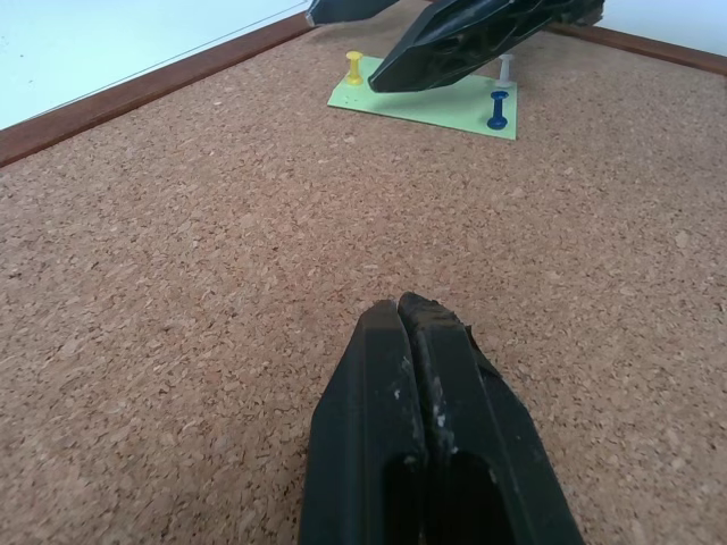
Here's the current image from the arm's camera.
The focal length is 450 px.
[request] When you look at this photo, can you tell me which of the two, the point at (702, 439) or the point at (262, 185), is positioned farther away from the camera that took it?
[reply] The point at (262, 185).
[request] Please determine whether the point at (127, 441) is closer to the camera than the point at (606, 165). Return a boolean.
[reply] True
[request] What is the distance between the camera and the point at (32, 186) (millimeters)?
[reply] Around 134 mm.
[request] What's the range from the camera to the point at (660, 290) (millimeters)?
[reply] Around 115 mm.
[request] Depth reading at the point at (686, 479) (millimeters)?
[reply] Around 84 mm.
